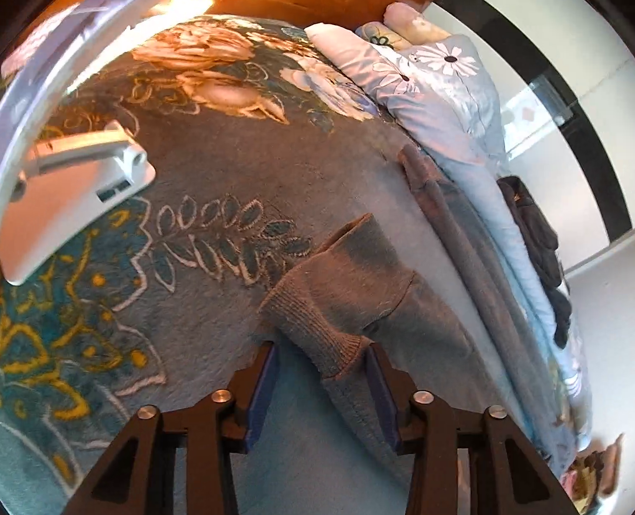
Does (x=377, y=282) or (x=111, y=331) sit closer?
(x=111, y=331)

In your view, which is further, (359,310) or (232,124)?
(232,124)

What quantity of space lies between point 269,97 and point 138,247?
0.222 m

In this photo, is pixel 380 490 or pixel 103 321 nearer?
pixel 103 321

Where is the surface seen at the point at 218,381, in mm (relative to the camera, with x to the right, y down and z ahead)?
(-45, 55, 100)

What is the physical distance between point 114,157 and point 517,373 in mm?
453

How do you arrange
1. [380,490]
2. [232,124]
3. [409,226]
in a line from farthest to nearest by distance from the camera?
[409,226]
[232,124]
[380,490]

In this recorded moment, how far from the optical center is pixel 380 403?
0.268ft

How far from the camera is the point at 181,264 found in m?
0.116

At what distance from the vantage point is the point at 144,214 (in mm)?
117

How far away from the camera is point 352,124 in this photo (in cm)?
31.1

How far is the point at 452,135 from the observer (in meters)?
0.380

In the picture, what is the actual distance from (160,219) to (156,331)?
61 millimetres

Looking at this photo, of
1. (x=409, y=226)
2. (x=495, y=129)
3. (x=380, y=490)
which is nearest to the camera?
(x=380, y=490)

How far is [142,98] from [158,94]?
16 millimetres

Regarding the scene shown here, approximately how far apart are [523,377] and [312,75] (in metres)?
0.543

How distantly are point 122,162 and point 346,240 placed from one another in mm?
143

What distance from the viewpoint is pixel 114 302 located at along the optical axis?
0.293 feet

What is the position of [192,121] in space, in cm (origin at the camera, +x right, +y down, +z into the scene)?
(-10.0, -11.2, 17.0)

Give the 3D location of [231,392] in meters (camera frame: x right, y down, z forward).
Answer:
(-0.029, 0.045, 0.075)

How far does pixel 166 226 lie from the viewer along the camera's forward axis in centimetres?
12.1

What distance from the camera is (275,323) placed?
114 millimetres

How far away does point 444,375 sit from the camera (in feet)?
0.568
